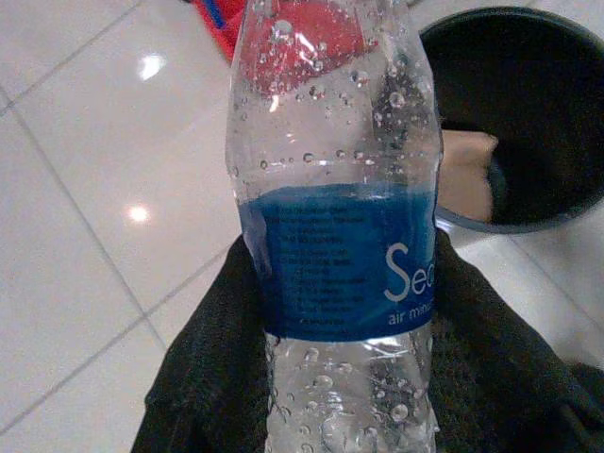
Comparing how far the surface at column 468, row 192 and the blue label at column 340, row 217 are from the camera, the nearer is the blue label at column 340, row 217.
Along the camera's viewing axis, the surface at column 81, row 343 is 68 centimetres out.
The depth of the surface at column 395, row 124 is 7 centimetres.
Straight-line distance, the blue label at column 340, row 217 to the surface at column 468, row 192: 57 centimetres.
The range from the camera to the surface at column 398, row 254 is 7 centimetres.
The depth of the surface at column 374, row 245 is 7 centimetres.
